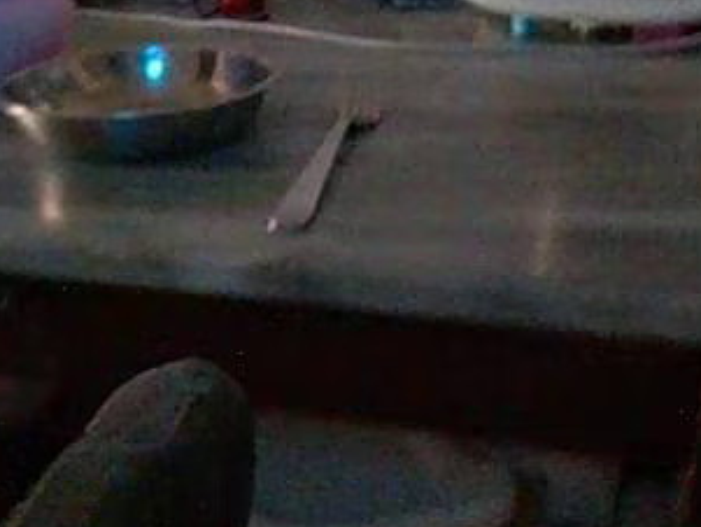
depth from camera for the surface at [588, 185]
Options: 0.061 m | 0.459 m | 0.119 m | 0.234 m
0.459 m
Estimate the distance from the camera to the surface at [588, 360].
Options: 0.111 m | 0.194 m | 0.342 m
0.342 m
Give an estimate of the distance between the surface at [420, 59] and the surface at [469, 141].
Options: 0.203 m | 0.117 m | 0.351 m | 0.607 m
0.203 m
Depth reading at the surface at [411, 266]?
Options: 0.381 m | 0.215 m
0.381 m
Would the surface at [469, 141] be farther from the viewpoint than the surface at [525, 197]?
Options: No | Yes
Yes
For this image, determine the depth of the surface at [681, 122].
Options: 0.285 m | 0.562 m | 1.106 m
0.562 m
